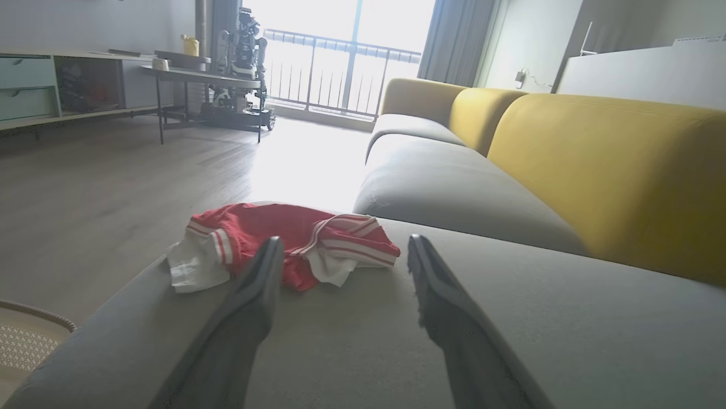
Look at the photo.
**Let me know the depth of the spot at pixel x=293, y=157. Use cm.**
234.1 cm.

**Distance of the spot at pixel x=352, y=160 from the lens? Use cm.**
257.8 cm.

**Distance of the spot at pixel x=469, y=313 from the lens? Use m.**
0.073 m.

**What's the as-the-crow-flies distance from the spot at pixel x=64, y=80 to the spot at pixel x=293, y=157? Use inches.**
61.0 in.

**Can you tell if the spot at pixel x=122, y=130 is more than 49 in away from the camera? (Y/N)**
Y.

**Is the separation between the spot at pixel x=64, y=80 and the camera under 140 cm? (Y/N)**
N.

